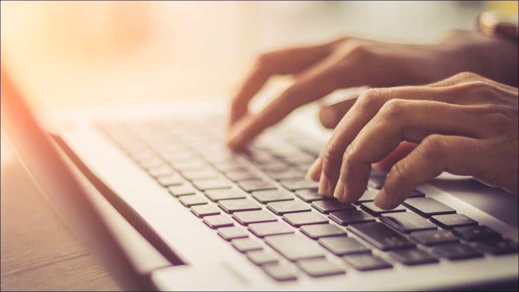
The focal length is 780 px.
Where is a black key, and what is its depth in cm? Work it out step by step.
Pixel: (380, 235)
Opposite edges: (348, 226), (414, 246)
Apparent span = sqrt((414 - 348)^2 + (246 - 226)^2) = 69 px
Actual span ≈ 3.0 cm
Distance from the camera = focal length * actual span / apparent span = 780 * 3.0 / 69 = 33.9 cm
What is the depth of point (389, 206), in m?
0.364
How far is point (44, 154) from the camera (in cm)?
32.2
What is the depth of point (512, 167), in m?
0.374
